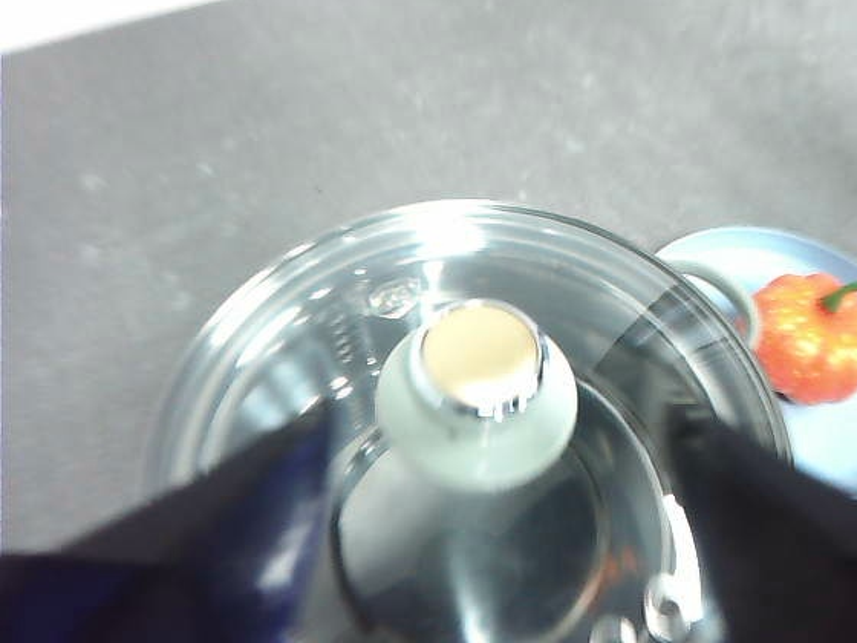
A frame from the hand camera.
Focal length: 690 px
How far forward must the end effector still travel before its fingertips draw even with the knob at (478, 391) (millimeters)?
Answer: 71 millimetres
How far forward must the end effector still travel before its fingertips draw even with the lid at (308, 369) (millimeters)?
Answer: 171 millimetres
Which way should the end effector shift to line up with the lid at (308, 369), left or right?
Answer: left
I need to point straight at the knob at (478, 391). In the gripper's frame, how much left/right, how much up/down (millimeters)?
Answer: 7 millimetres left / 35 millimetres down
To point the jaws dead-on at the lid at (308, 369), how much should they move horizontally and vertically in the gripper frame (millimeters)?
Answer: 89 millimetres left / 81 millimetres down
